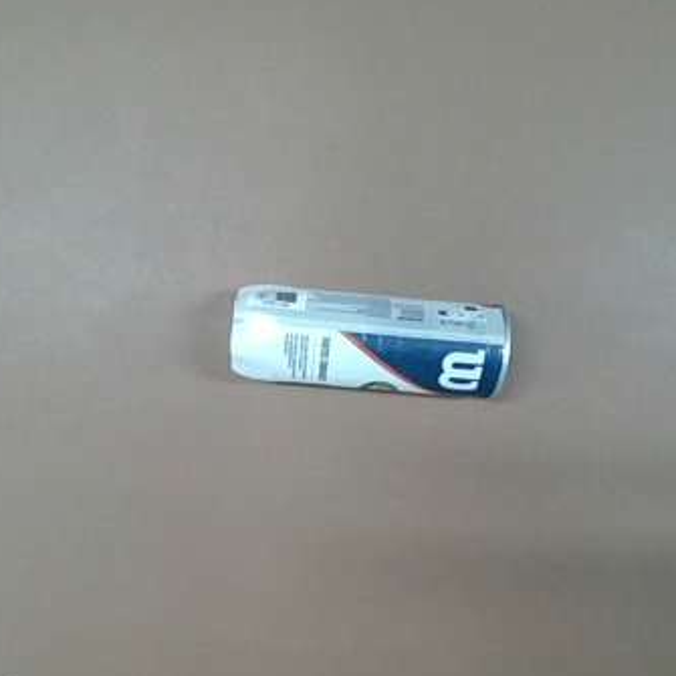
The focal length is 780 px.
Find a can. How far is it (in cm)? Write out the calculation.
Position in the image: (424, 348)
Opposite edges: (233, 329), (508, 354)
Apparent span = √((508 − 233)² + (354 − 329)²) = 276 px
Physical span ≈ 20.9 cm
Depth = focal length × physical span ÷ apparent span = 780 × 20.9 ÷ 276 = 59.1 cm
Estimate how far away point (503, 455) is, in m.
0.68
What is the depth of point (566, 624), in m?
0.69
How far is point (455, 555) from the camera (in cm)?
68.7
